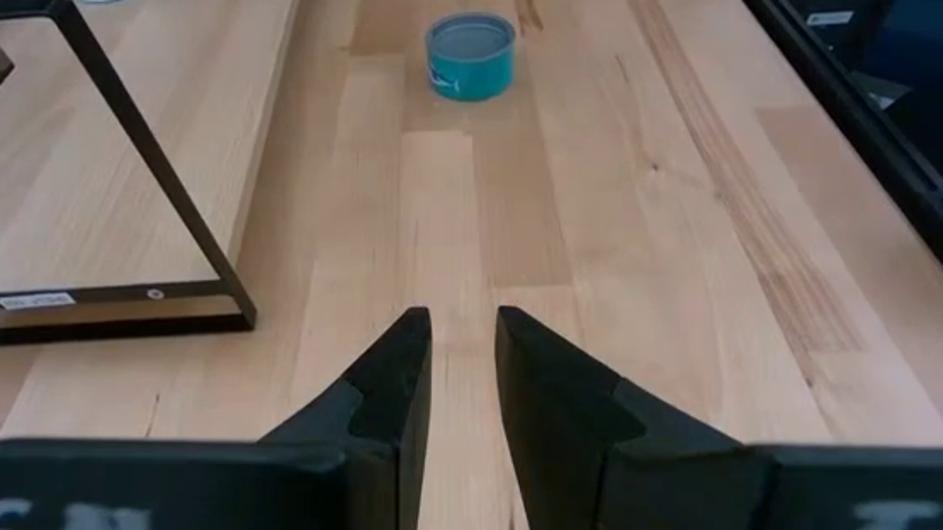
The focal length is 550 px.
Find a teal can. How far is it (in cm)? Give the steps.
Pixel: (469, 38)
Edges: (470, 14), (470, 101)
Size in pixels = 101 - 14 = 87 px
Real size ~ 6.6 cm
Distance from the camera = focal length * real size / size in pixels = 550 * 6.6 / 87 = 41.7 cm
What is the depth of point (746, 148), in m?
0.35
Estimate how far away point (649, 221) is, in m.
0.32
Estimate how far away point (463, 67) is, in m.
0.38
